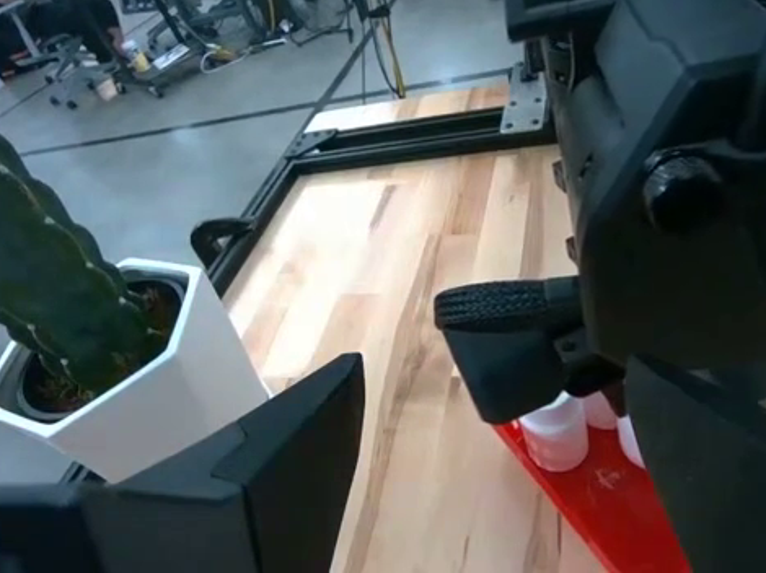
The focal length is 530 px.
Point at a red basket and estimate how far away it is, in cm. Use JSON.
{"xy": [602, 494], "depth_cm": 32.9}
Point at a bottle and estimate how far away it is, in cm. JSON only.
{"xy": [554, 424], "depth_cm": 30.5}
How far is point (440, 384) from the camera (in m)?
0.421
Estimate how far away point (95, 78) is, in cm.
438.6
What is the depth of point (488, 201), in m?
0.590
